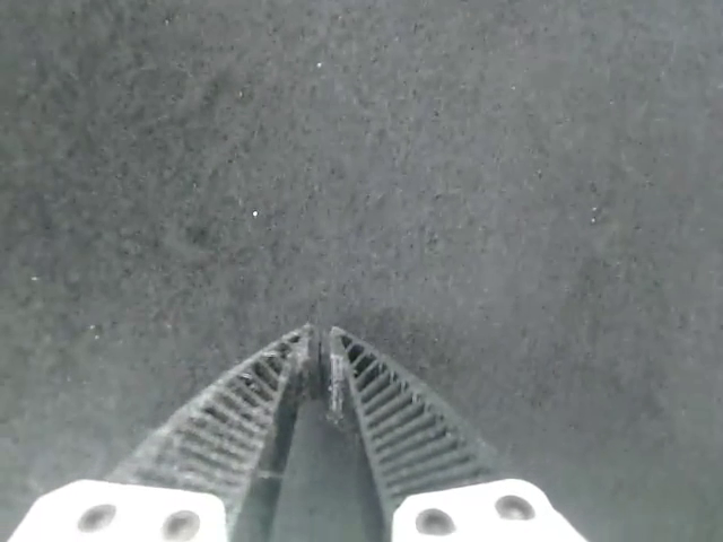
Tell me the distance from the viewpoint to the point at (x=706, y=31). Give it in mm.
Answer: Around 156 mm
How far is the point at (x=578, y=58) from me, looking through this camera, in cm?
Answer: Around 15.5 cm
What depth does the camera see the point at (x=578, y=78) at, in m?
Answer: Around 0.156 m
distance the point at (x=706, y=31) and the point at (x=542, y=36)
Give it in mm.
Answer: Around 52 mm
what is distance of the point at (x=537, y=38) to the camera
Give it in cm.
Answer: Around 15.4 cm
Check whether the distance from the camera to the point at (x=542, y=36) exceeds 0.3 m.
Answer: Nope
